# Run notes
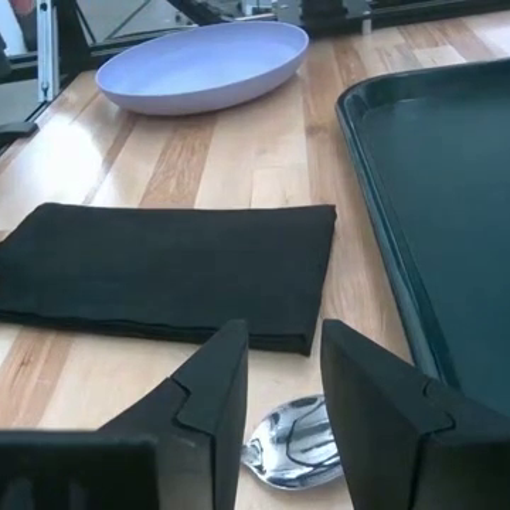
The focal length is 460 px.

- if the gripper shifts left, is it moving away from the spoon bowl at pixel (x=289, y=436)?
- yep
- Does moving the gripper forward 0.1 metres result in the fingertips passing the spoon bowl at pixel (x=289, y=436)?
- yep
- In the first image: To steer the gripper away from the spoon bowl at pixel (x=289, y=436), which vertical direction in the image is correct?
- up
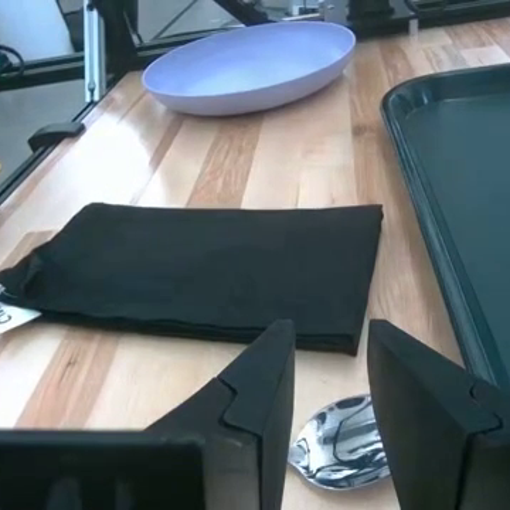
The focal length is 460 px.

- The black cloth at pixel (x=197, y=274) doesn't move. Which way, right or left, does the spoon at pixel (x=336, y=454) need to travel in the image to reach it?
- left
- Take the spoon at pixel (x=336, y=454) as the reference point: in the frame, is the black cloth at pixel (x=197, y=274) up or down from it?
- up
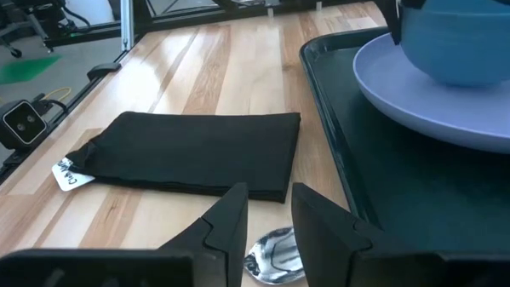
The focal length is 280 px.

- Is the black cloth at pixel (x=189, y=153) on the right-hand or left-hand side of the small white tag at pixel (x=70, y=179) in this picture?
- right
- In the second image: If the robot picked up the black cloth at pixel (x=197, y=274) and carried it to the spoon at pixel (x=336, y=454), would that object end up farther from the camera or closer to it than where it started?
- closer
